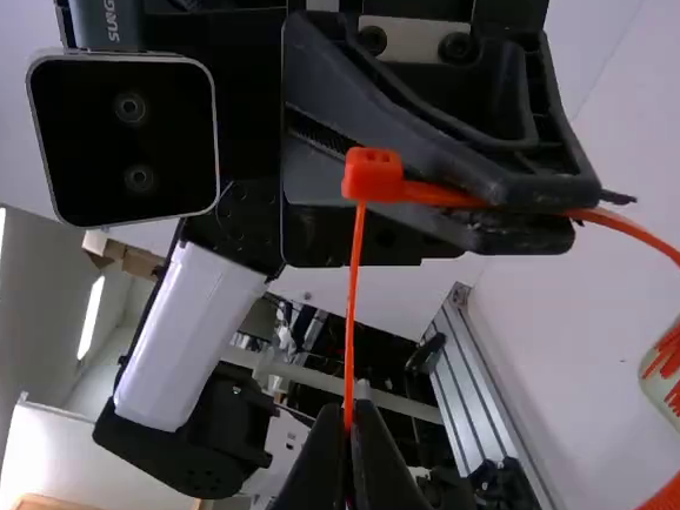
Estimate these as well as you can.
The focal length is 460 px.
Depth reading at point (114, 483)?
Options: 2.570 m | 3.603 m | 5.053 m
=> 3.603 m
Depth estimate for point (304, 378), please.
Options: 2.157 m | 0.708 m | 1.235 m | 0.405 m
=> 1.235 m
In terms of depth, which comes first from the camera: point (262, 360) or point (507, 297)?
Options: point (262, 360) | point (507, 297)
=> point (507, 297)
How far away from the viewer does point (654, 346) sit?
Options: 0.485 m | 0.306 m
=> 0.485 m
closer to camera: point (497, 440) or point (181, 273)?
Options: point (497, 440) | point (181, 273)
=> point (181, 273)
